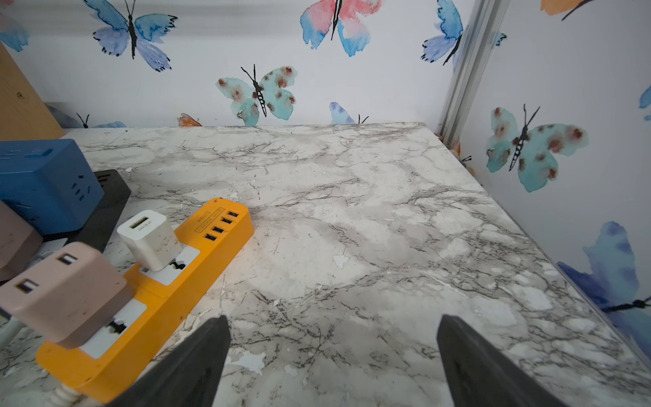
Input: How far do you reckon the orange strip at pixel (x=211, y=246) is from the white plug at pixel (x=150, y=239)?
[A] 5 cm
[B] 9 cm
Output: A
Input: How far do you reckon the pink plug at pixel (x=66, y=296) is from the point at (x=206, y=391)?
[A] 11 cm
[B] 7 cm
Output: A
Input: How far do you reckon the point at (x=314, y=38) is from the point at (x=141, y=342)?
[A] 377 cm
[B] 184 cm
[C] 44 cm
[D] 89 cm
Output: C
